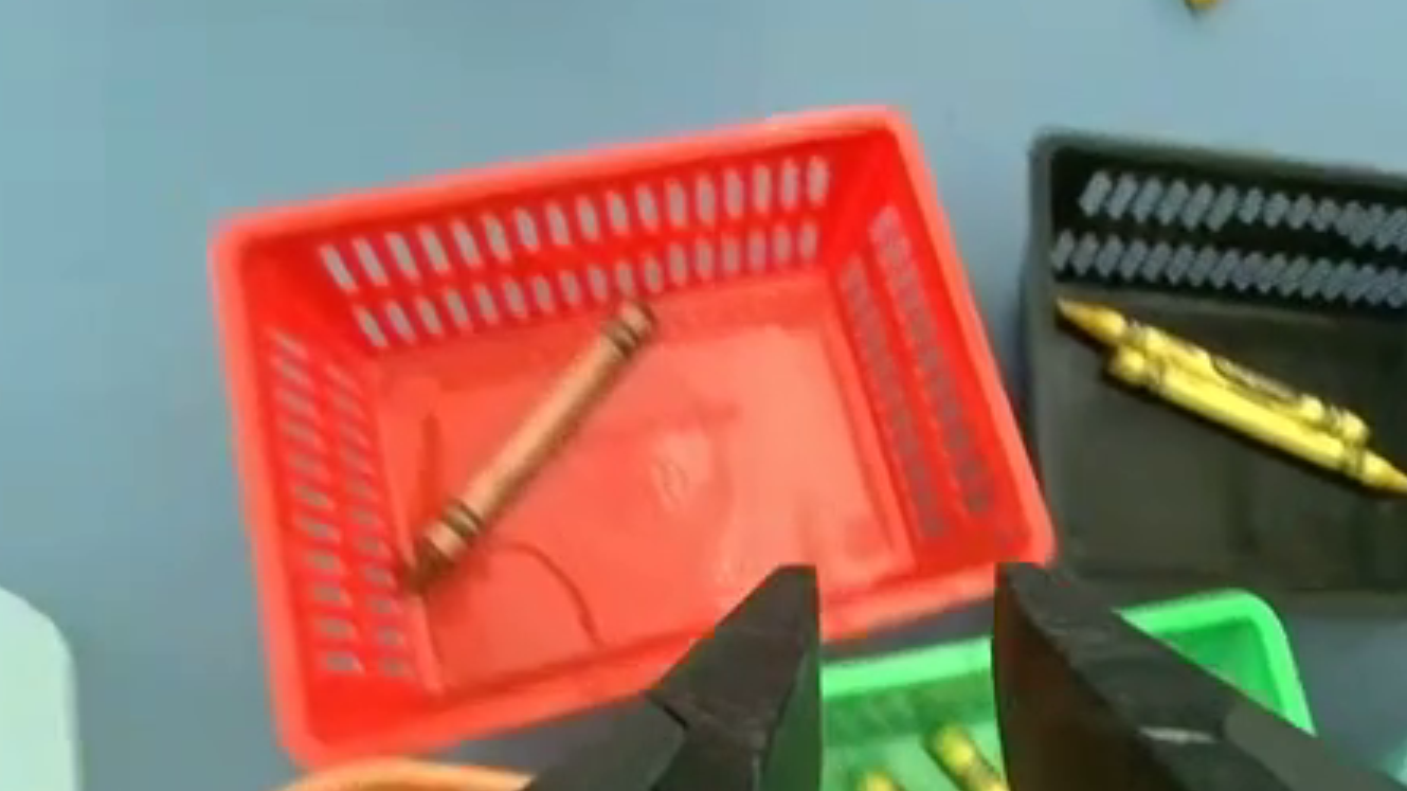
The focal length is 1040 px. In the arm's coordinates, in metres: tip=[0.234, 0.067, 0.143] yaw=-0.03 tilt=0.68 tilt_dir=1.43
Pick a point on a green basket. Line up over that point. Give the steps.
Green basket: at (897, 697)
Going straight down, the gripper lands at: (799, 707)
Gap right in the picture ≈ 0.017 m
Gap up in the picture ≈ 0.000 m
Picture right, in the arm's axes = (cos(yaw), sin(yaw)) = (cos(-0.03), sin(-0.03)) = (1.000, -0.030)
Picture up, in the arm's axes = (-sin(yaw), cos(yaw)) = (0.030, 1.000)
Move = gap right × picture right + gap up × picture up = 0.017 × (1.000, -0.030) + 0.000 × (0.030, 1.000) = (0.017, -0.001) m
New position = tip + move = (0.234, 0.067) + (0.017, -0.001) = (0.251, 0.066) m
Length of the move = √(0.017² + (-0.001)²) = 0.017 m
Already lined up (within 0.02 m)? 0.017 < 0.02, so yes
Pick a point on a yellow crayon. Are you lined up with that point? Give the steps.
Yellow crayon: at (1138, 370)
Going straight down, the gripper lands at: (799, 707)
Gap right in the picture ≈ 0.092 m
Gap up in the picture ≈ 0.090 m
Picture right, in the arm's axes = (cos(yaw), sin(yaw)) = (cos(-0.03), sin(-0.03)) = (1.000, -0.030)
Picture up, in the arm's axes = (-sin(yaw), cos(yaw)) = (0.030, 1.000)
Move = gap right × picture right + gap up × picture up = 0.092 × (1.000, -0.030) + 0.090 × (0.030, 1.000) = (0.095, 0.087) m
New position = tip + move = (0.234, 0.067) + (0.095, 0.087) = (0.329, 0.154) m
Length of the move = √(0.095² + 0.087²) = 0.129 m
Lined up (within 0.02 m)? 0.129 ≥ 0.02, so no
